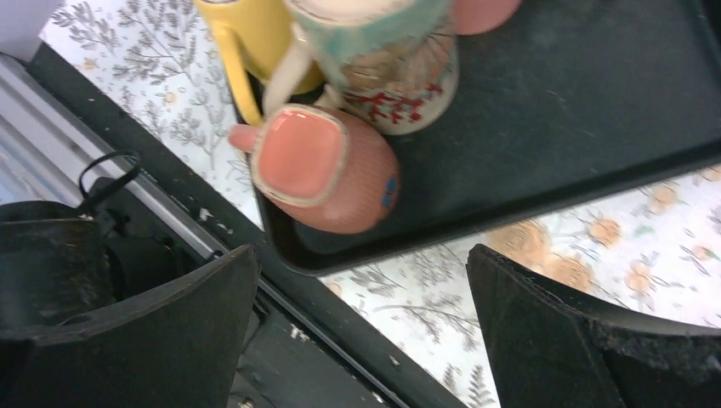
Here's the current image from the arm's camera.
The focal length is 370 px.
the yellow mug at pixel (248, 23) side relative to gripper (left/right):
Left.
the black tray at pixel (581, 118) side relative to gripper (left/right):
Right.
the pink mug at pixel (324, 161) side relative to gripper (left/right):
Left.
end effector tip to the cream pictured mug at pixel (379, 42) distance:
9.1 centimetres.
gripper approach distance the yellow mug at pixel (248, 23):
13.4 centimetres.
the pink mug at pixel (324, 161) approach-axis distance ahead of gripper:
5.2 centimetres.
